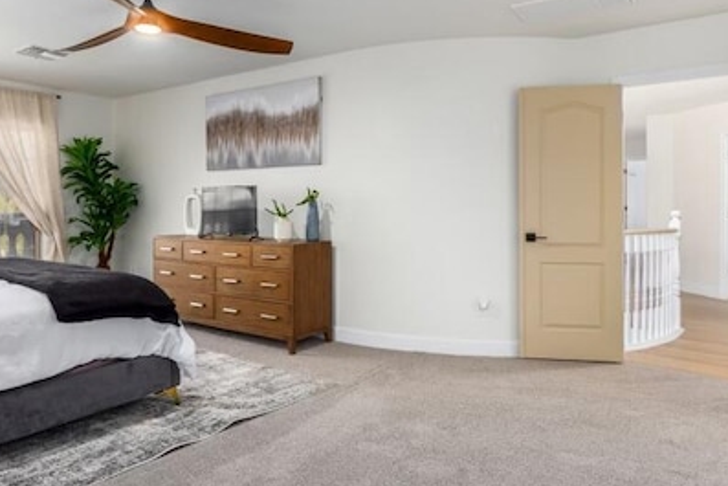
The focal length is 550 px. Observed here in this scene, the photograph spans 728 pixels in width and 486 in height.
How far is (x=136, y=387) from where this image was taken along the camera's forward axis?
305cm

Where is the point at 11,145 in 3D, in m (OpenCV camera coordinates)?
(-3.57, -0.99, 5.48)

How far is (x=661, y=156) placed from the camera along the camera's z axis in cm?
766

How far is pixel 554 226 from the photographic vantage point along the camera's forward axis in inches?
165

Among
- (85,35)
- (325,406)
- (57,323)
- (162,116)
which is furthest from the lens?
(162,116)

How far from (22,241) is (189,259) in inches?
83.6

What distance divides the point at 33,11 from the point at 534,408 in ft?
13.2

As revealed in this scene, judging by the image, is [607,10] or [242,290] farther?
[242,290]

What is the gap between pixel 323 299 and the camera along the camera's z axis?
15.5 ft

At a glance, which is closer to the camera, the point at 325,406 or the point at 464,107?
the point at 325,406

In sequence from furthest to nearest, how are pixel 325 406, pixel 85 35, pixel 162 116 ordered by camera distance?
1. pixel 162 116
2. pixel 85 35
3. pixel 325 406

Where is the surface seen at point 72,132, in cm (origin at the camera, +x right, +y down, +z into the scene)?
(-327, -124, 606)

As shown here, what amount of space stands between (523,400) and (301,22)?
290 cm

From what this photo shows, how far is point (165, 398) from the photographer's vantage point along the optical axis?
10.9ft

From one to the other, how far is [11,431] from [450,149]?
11.0ft

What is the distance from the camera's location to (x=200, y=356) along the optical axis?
4229 mm

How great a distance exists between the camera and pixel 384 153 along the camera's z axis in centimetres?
459

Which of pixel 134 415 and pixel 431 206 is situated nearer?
pixel 134 415

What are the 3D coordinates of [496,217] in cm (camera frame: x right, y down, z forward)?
(103, -21, 434)

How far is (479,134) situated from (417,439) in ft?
8.00

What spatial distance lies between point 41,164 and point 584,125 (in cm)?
526

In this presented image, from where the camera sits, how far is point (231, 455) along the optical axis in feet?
8.64

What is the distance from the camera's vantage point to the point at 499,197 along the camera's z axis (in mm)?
4325
